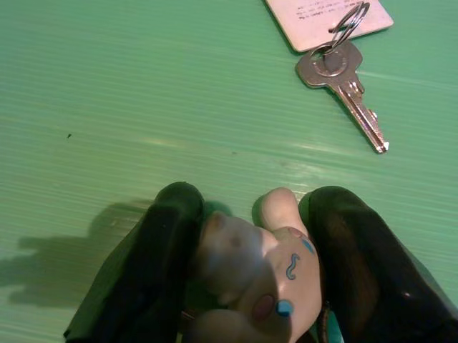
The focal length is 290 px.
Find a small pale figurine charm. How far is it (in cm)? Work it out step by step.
Position in the image: (261, 271)
Opposite edges: (197, 265), (318, 265)
Size in pixels = 318 − 197 = 121 px
True size ≈ 3.3 cm
Distance = focal length × true size ÷ size in pixels = 290 × 3.3 ÷ 121 = 7.9 cm
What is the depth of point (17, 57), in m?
0.133
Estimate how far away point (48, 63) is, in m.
0.132
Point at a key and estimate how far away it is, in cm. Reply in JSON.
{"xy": [320, 69], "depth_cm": 12.6}
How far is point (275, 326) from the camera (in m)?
0.071
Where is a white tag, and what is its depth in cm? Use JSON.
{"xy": [305, 21], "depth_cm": 13.5}
